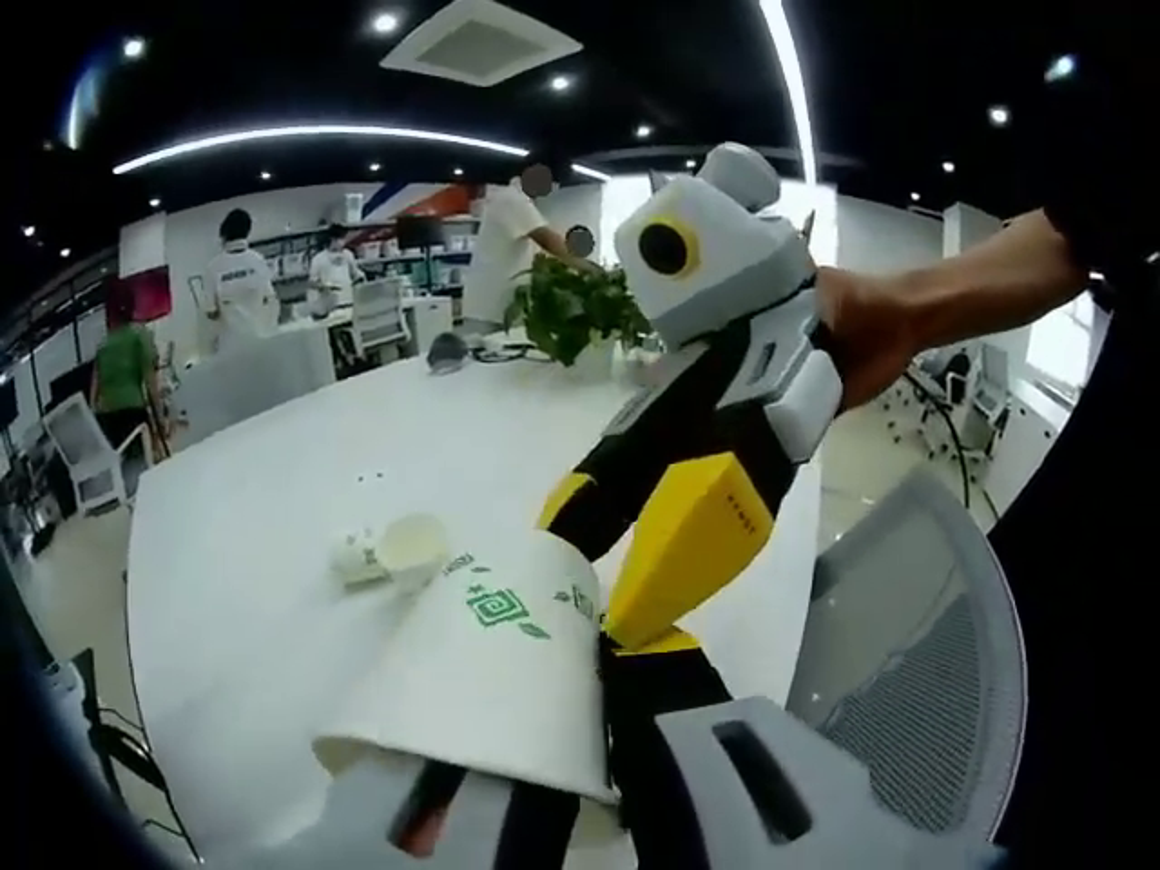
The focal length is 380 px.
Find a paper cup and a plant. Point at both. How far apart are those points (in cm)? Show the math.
Paper cup: at (530, 615), depth: about 7.3 cm
Plant: at (570, 309), depth: about 79.4 cm
Difference across the image: about 30.9 cm
Depth difference = 79.4 - 7.3 = 72.1 cm
Straight-line distance = sqrt(difference across the image^2 + depth difference^2) = sqrt(30.9^2 + 72.1^2) = 78.4 cm
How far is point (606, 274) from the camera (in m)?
0.846
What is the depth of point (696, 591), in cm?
8.5
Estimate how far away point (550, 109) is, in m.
3.228
